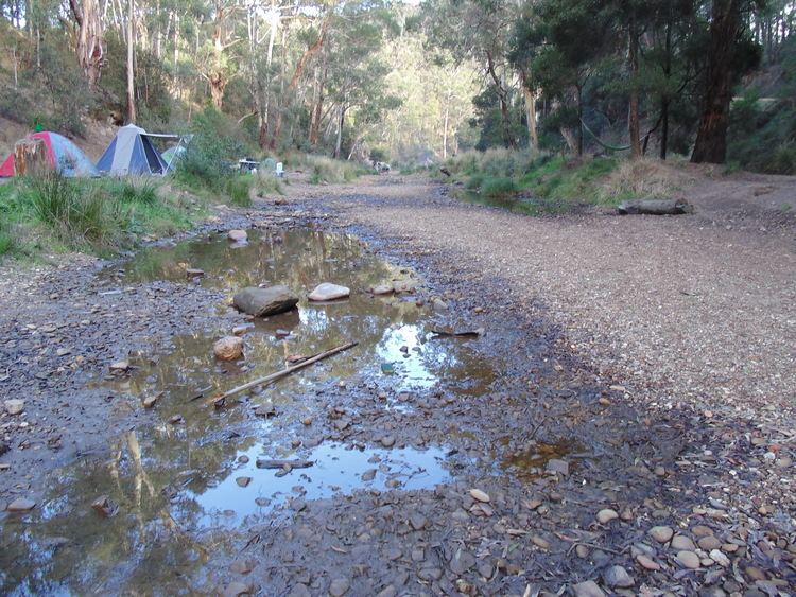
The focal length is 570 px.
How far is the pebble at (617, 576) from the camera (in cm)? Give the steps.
Opposite edges: (603, 578), (633, 578)
Physical size ≈ 12.2 cm
Apparent size = 633 - 603 = 30 px
Distance = focal length × physical size / apparent size = 570 × 12.2 / 30 = 231.8 cm
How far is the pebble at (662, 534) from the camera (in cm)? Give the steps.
Opposite edges: (648, 533), (673, 533)
Physical size ≈ 11.4 cm
Apparent size = 673 - 648 = 25 px
Distance = focal length × physical size / apparent size = 570 × 11.4 / 25 = 259.9 cm
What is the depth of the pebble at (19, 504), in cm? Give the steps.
Opposite edges: (8, 504), (35, 504)
Physical size ≈ 13.8 cm
Apparent size = 35 - 8 = 27 px
Distance = focal length × physical size / apparent size = 570 × 13.8 / 27 = 291.3 cm
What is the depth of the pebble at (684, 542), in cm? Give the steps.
Opposite edges: (671, 545), (695, 546)
Physical size ≈ 10.5 cm
Apparent size = √((695 - 671)² + (546 - 545)²) = 24 px
Distance = focal length × physical size / apparent size = 570 × 10.5 / 24 = 249.4 cm
